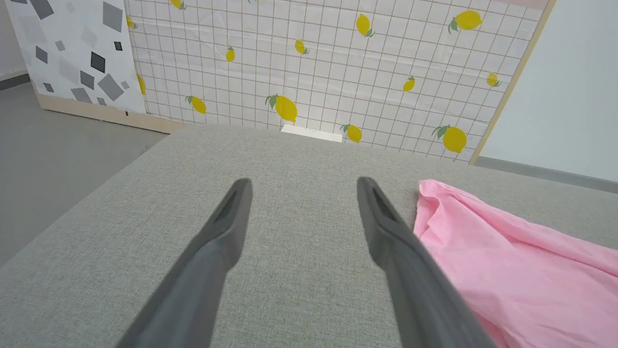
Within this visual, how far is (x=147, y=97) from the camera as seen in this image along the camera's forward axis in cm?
97.5

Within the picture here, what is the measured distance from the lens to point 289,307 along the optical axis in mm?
207

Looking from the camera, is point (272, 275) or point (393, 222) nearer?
point (393, 222)

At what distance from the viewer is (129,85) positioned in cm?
95.6

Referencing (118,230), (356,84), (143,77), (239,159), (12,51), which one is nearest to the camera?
(118,230)

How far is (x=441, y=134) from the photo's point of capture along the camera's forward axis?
35.77 inches

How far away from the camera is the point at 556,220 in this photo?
33.8cm

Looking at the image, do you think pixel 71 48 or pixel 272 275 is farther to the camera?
pixel 71 48

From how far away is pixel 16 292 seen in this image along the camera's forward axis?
0.192 meters

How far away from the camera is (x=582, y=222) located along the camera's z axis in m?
0.342

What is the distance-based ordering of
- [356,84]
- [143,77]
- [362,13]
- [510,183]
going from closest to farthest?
[510,183] → [362,13] → [356,84] → [143,77]

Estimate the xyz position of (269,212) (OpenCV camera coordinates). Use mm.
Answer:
(-42, 40, 283)

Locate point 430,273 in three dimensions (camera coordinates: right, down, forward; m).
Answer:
(0.030, 0.025, 0.069)

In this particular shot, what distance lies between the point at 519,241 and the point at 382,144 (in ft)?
2.279

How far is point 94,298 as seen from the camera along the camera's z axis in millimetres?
194

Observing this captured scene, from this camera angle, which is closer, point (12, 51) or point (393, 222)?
point (393, 222)

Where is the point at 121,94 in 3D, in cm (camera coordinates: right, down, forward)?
(-73.8, -31.2, 98.4)

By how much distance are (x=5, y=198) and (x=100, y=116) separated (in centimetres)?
48.4

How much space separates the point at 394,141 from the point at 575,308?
766 millimetres

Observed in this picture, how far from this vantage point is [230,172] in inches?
13.22

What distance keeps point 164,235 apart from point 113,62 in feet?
3.263

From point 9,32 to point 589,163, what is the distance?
2.677 meters

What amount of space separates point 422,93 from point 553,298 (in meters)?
0.734
